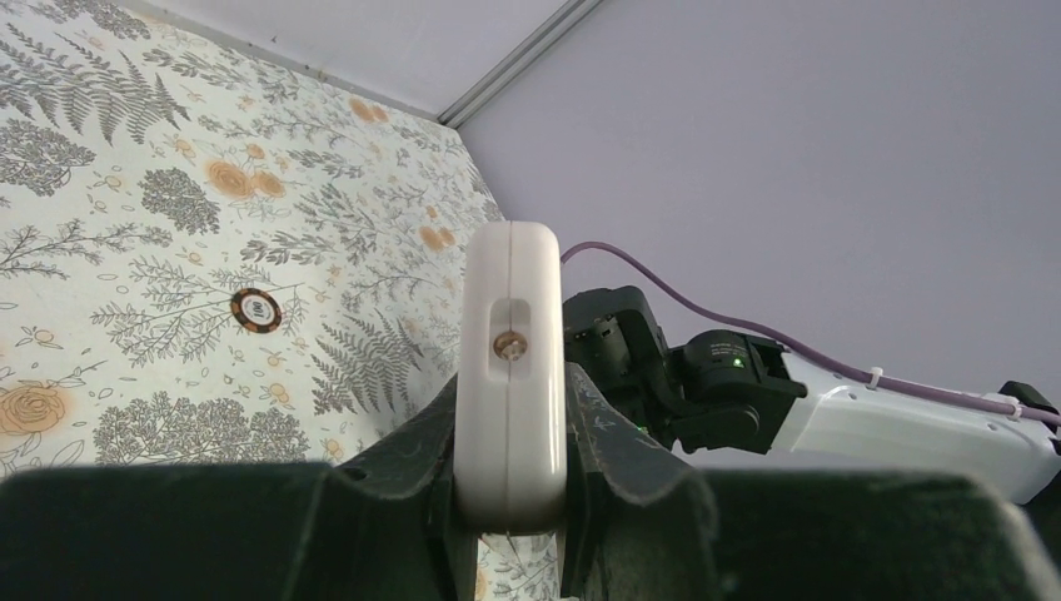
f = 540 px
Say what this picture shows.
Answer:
A dark gripper holds a white plastic object above a surface with a botanical print, with a robot arm in the background.
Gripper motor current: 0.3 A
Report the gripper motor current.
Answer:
The gripper motor current is 0.3 A.
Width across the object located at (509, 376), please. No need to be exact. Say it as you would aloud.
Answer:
Seventeen millimetres
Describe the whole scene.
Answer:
A surface printed with grey ferns and orange flowers fills the left side, with a small round chip lying on it. In the foreground, dark gripper fingers hold a smooth white object with a screw set in a recess. Behind it on the right, a black and white robot arm with a purple cable stands out against a plain pale background.
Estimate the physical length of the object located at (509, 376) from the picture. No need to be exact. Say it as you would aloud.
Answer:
Fifty-two millimetres
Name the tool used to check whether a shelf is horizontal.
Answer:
A spirit level
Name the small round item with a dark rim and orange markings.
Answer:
It is a poker chip.
